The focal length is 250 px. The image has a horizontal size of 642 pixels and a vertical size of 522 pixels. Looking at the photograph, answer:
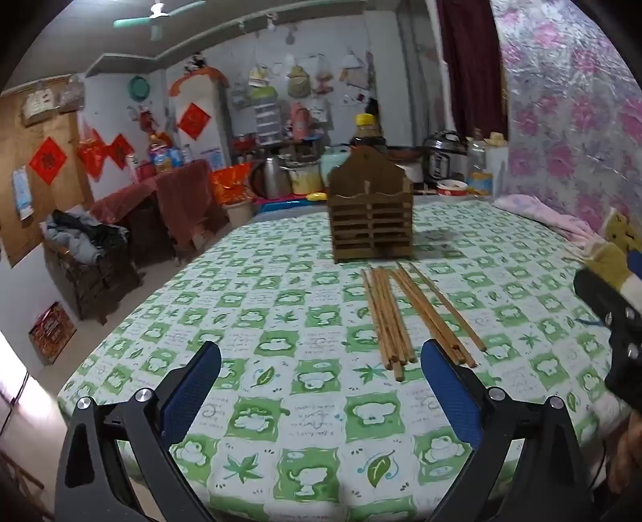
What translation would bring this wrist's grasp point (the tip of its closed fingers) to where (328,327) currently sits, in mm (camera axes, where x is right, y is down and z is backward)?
(8, 31, -171)

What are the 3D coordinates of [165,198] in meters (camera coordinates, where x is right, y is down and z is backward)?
(-1.098, -0.524, -1.416)

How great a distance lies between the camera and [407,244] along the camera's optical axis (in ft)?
1.324

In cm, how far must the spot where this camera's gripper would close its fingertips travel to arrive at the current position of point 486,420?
9.2

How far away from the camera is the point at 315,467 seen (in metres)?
0.137

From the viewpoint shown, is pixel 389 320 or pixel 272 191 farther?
pixel 272 191

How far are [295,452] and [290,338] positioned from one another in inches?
6.02

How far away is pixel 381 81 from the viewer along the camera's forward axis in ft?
6.069

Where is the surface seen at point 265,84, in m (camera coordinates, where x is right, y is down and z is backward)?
(-0.632, -2.118, -2.112)

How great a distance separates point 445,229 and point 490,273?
227 mm

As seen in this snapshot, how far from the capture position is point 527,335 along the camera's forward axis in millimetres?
219

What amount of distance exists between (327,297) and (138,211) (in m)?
1.904

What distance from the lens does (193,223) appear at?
1.762 meters

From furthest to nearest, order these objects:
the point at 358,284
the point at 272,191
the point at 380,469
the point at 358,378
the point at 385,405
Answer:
1. the point at 272,191
2. the point at 358,284
3. the point at 358,378
4. the point at 385,405
5. the point at 380,469

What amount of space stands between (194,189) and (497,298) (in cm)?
208.5

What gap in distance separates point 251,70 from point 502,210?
2.887 metres

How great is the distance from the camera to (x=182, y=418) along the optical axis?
0.066 metres

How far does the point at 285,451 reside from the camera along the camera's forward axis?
0.499ft

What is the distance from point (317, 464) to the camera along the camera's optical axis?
139 mm

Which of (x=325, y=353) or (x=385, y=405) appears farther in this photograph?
(x=325, y=353)

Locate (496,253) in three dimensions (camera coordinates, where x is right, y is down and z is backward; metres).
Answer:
(0.362, -0.042, -0.420)

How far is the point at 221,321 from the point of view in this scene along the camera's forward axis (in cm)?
33.9

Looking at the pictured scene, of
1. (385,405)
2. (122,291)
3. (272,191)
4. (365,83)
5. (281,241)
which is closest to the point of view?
(385,405)

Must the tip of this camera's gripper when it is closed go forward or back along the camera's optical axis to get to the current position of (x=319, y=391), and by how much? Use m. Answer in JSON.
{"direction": "forward", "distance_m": 0.081}

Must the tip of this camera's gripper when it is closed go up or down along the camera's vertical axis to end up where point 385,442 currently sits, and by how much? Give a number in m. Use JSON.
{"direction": "down", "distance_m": 0.093}

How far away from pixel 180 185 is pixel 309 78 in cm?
178.2

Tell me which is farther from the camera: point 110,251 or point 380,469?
point 110,251
